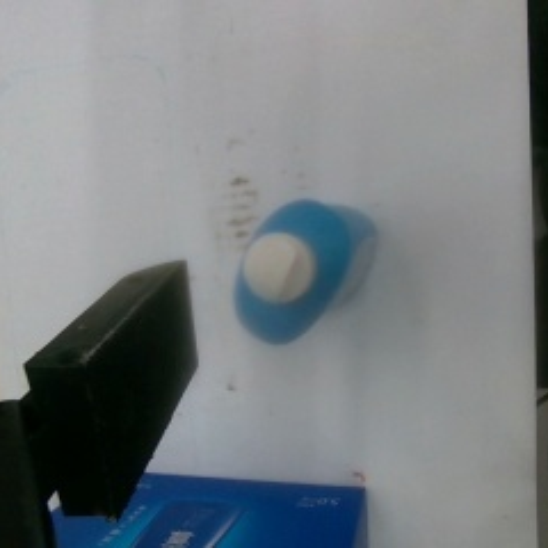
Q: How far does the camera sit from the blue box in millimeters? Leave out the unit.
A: 392
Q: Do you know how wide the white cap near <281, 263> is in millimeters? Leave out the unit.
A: 33
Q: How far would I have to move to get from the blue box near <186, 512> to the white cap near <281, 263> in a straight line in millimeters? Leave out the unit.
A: 275
